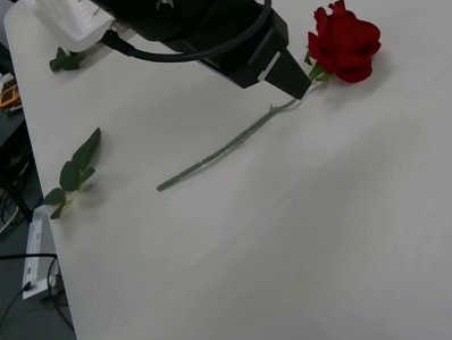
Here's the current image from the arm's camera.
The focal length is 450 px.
For a 20 cm opening, is the rose at <341, 42> narrow enough?
A: No B: Yes
B
At what distance from the camera does the rose at <341, 42> appear?
A: 48.0 cm B: 97.2 cm
A
